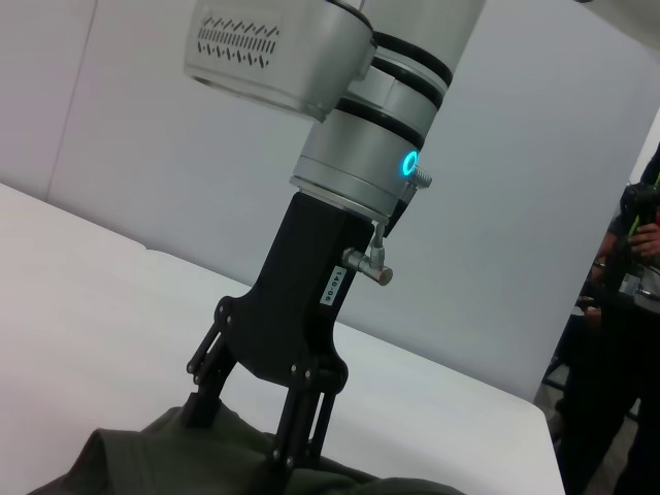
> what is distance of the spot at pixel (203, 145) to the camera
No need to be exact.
36 inches
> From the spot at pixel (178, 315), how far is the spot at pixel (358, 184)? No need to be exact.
17 inches
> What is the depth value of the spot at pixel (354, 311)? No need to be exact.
35 inches
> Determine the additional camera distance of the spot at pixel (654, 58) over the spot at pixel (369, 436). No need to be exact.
8 inches
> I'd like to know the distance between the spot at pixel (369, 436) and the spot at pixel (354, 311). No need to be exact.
13 inches
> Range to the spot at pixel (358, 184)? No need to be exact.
13 inches
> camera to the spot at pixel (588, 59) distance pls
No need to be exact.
31 inches
